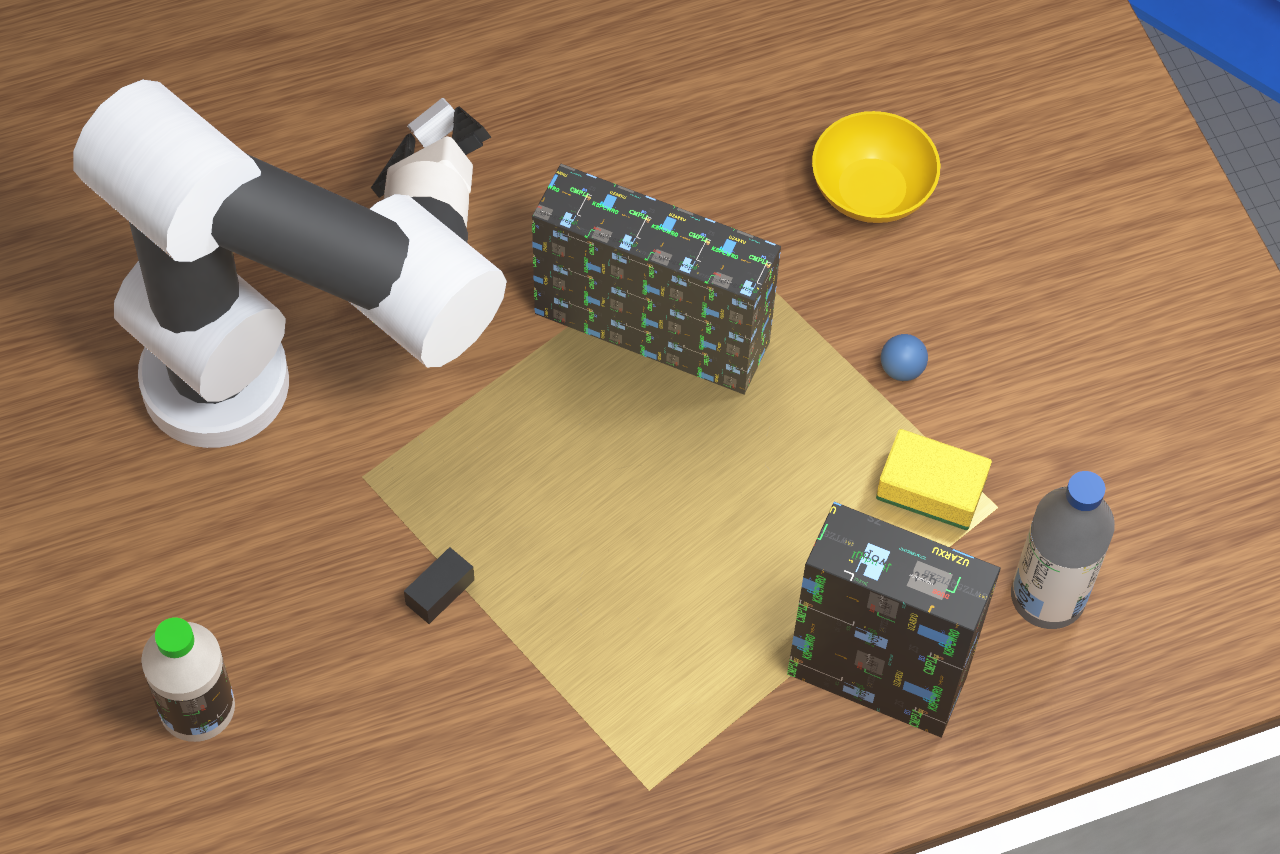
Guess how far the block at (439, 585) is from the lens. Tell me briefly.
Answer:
Estimated at 2.32 m.
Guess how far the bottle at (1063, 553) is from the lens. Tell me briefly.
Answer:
Estimated at 2.22 m.
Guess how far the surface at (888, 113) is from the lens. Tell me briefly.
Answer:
Estimated at 2.55 m.
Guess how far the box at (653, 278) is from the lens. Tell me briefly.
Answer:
Estimated at 2.34 m.
